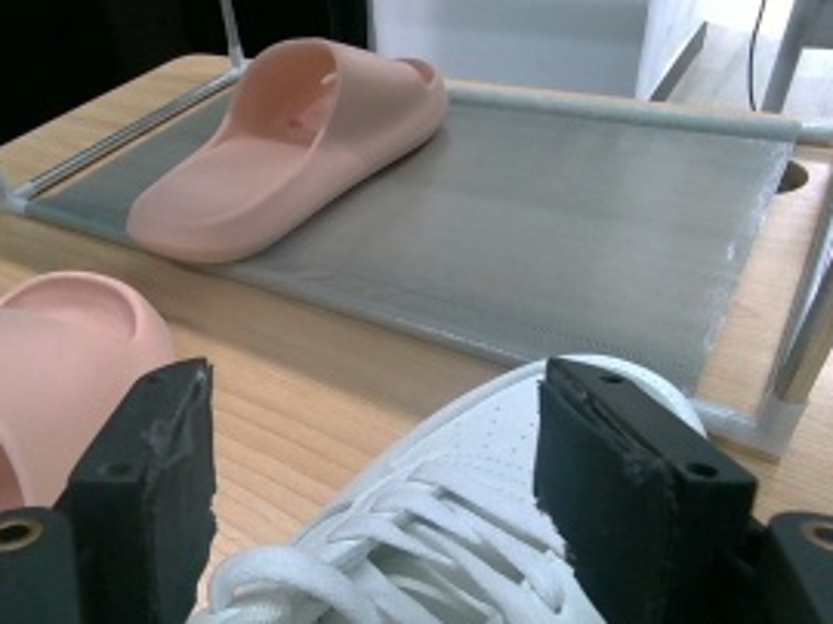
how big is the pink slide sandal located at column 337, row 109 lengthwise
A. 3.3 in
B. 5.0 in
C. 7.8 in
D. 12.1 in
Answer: C
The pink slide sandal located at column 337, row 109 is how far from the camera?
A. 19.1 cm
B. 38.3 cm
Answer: B
